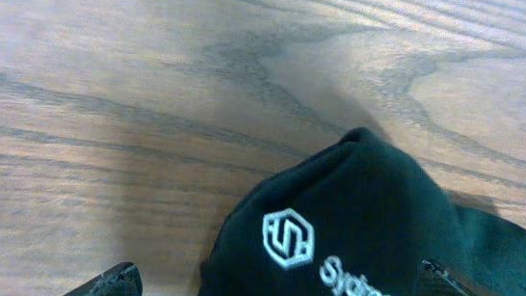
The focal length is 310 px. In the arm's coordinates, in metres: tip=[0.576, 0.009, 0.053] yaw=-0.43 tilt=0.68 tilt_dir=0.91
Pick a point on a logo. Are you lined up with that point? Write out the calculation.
Logo: pixel (288, 230)
Spot straight below the gripper: (256, 261)
Error right in the picture ≈ 0.010 m
Error up in the picture ≈ 0.014 m
Picture right, in the arm's axes = (cos(yaw), sin(yaw)) = (cos(-0.43), sin(-0.43)) = (0.909, -0.417)
Picture up, in the arm's axes = (-sin(yaw), cos(yaw)) = (0.417, 0.909)
Move = error right * picture right + error up * picture up = 0.010 * (0.909, -0.417) + 0.014 * (0.417, 0.909) = (0.015, 0.009) m
Goal = tip + move = (0.576, 0.009) + (0.015, 0.009) = (0.591, 0.018) m
Distance to move = sqrt(0.015^2 + 0.009^2) = 0.017 m
Lined up (within 0.02 m)? 0.017 < 0.02, so yes
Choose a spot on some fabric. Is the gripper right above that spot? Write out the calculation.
Fabric: pixel (330, 233)
Spot straight below the gripper: (256, 261)
Error right in the picture ≈ 0.027 m
Error up in the picture ≈ 0.013 m
Picture right, in the arm's axes = (cos(yaw), sin(yaw)) = (cos(-0.43), sin(-0.43)) = (0.909, -0.417)
Picture up, in the arm's axes = (-sin(yaw), cos(yaw)) = (0.417, 0.909)
Move = error right * picture right + error up * picture up = 0.027 * (0.909, -0.417) + 0.013 * (0.417, 0.909) = (0.030, 0.001) m
Goal = tip + move = (0.576, 0.009) + (0.030, 0.001) = (0.606, 0.010) m
Distance to move = sqrt(0.030^2 + 0.001^2) = 0.030 m
Lined up (within 0.02 m)? 0.030 >= 0.02, so no
